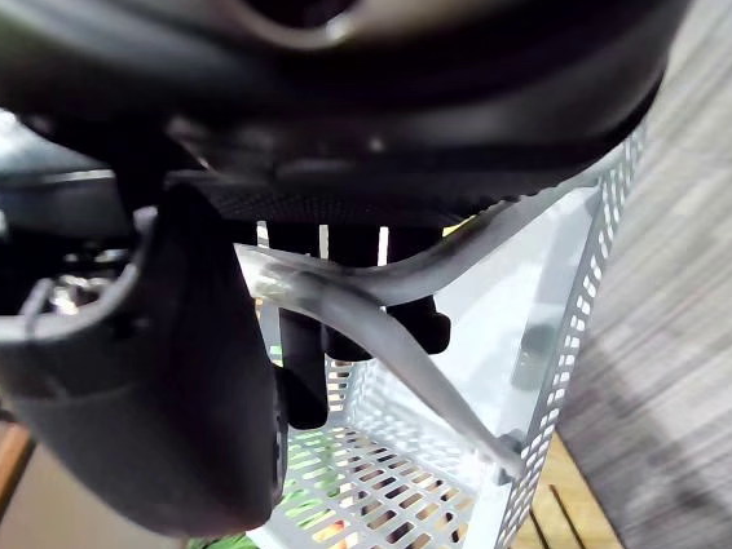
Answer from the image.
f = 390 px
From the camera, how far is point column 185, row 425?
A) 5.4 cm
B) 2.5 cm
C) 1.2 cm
A)
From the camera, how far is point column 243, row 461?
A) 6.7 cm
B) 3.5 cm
A)
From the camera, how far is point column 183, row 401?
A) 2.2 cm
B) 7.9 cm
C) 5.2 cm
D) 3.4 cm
C)
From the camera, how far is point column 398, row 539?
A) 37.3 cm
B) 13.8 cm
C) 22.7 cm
C)
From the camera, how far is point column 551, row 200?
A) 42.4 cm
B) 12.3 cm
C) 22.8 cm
B)
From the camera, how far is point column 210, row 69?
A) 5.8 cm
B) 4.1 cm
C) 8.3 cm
B)
